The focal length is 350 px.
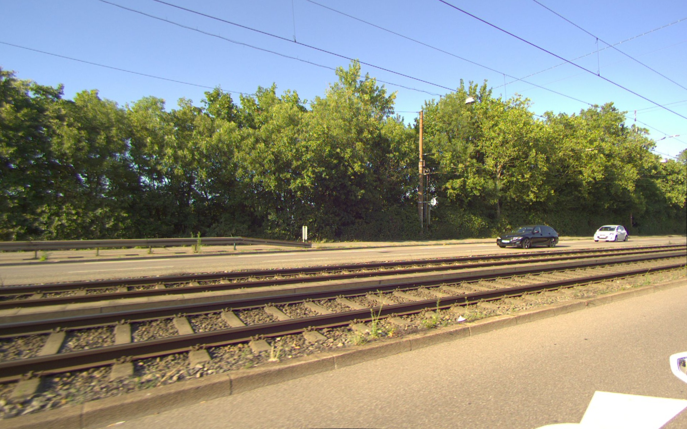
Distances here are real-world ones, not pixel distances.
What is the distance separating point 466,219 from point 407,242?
1288 cm

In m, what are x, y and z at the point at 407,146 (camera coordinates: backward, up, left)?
(-34.65, 6.71, -5.98)

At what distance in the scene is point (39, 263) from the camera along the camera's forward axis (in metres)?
12.7

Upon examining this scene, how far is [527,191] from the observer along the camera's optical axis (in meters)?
39.1

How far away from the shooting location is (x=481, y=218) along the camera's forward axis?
37.7 meters

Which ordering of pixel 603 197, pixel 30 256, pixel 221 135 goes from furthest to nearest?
pixel 603 197, pixel 221 135, pixel 30 256

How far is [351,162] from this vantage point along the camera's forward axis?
1041 inches

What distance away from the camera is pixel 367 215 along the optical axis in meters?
29.3

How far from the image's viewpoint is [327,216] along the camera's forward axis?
86.6 ft

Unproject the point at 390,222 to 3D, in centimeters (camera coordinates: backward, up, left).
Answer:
(-3026, -42, -380)

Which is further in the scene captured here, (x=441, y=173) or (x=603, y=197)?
(x=603, y=197)

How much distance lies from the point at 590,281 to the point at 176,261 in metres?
12.9

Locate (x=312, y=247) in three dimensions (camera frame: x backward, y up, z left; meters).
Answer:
(-21.01, -1.72, 1.98)

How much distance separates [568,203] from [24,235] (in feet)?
175

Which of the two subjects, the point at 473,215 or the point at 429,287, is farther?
the point at 473,215

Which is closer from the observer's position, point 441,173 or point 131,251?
point 131,251

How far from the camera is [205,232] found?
21388 millimetres

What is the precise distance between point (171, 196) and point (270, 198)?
602 cm

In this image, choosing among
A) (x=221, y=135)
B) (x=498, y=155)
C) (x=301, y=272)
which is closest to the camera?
(x=301, y=272)

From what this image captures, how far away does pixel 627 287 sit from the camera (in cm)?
724

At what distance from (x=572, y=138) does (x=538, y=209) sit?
30.7 ft

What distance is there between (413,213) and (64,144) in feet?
82.5

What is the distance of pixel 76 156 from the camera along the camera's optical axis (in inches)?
691
